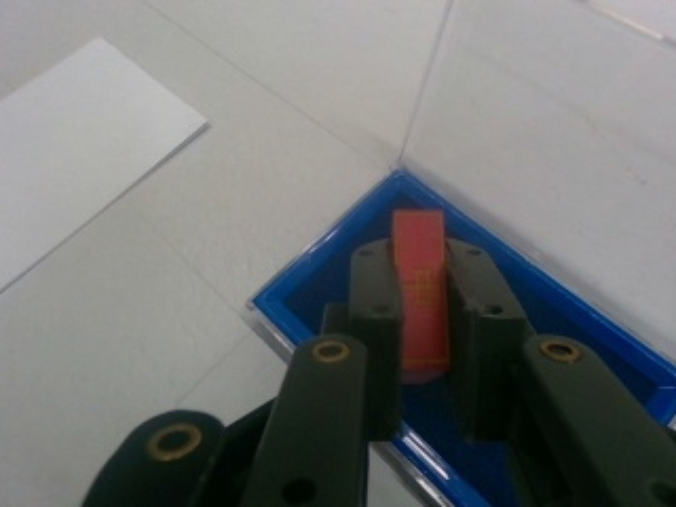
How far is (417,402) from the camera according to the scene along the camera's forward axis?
0.151m

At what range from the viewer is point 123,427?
0.178 metres

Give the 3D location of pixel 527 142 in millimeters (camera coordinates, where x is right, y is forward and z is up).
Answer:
(89, 209, 52)

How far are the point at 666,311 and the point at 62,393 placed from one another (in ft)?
0.779

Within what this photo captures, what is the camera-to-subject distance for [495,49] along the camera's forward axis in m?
0.237

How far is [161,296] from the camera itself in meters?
0.200

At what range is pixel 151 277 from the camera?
204 millimetres

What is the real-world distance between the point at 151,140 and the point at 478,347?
21.3 cm

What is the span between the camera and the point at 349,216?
183 millimetres

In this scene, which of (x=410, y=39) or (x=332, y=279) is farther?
(x=410, y=39)

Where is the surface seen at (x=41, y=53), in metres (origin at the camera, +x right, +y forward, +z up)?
(-0.172, 0.280, 0.116)

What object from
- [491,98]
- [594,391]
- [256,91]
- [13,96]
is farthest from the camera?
[13,96]

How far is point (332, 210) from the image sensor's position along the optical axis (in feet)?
0.679

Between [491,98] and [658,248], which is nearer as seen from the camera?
[658,248]

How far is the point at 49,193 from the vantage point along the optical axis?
232mm

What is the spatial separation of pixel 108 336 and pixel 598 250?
0.205 m

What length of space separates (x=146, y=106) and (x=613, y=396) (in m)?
0.253

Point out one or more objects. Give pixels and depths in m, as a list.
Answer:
- blue case [617,341]: 0.149 m
- red block [419,290]: 0.093 m
